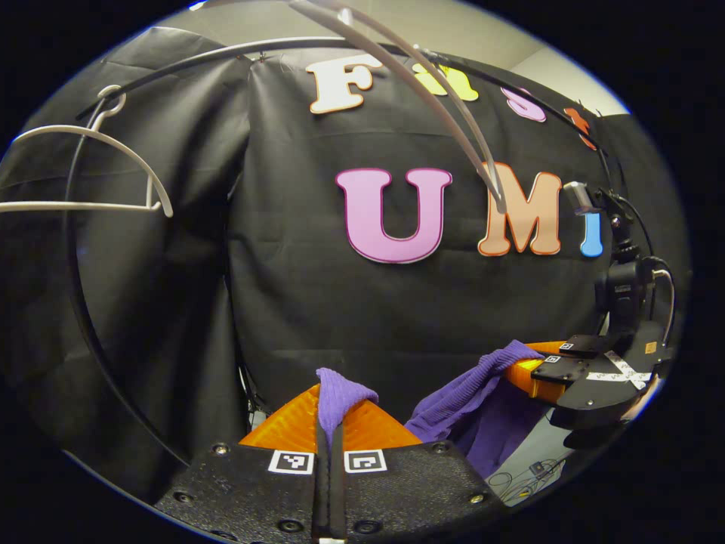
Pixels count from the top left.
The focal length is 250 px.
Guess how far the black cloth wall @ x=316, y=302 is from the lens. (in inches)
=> Looks like 24.7 in.
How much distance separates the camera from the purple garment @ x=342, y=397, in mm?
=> The depth is 117 mm.
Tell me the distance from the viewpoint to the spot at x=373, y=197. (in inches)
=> I'd say 23.3 in.
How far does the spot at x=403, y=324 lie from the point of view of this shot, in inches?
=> Looks like 24.8 in.
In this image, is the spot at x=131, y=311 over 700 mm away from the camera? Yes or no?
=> No.
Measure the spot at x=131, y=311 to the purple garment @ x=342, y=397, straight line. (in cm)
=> 45.5 cm
